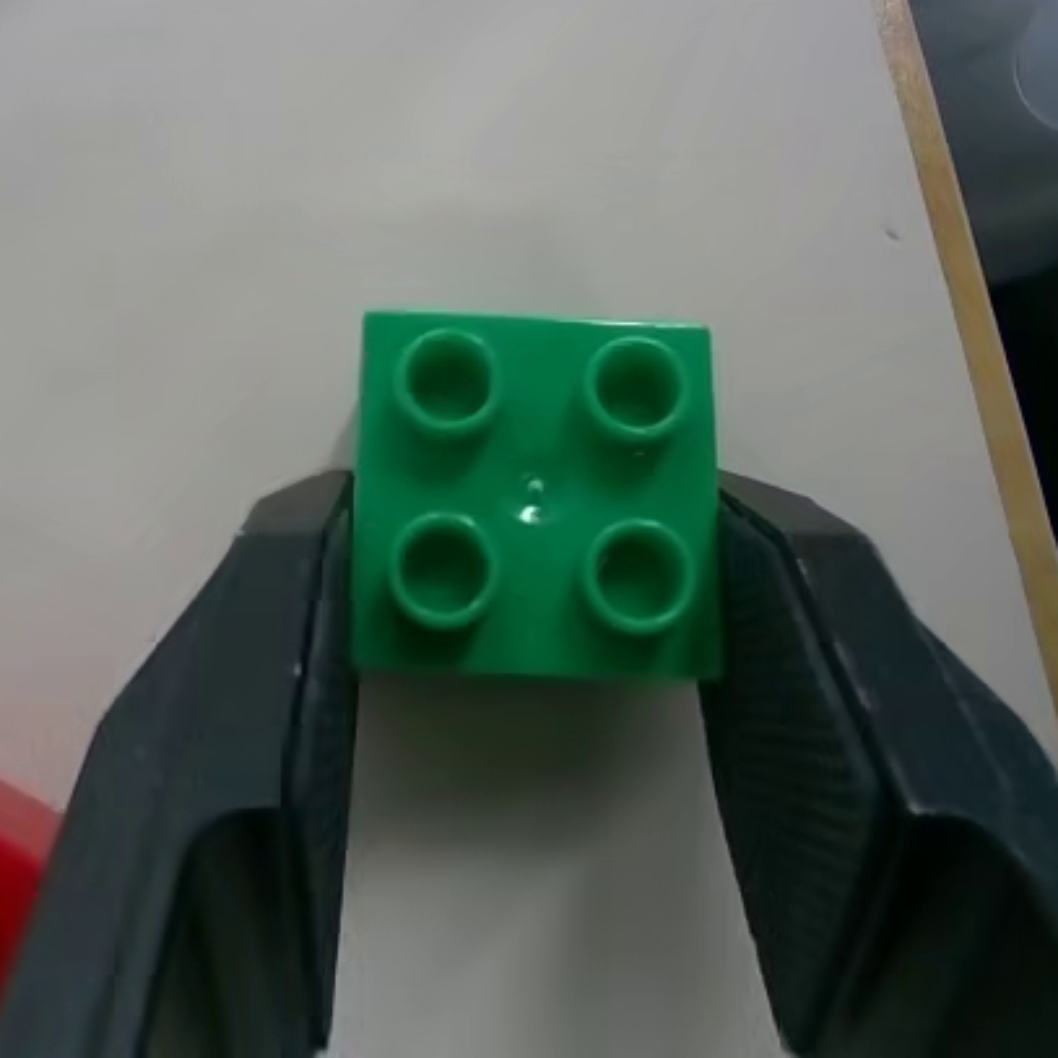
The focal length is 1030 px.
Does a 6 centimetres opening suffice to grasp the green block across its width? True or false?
True.

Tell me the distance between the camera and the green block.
About 9.1 centimetres.

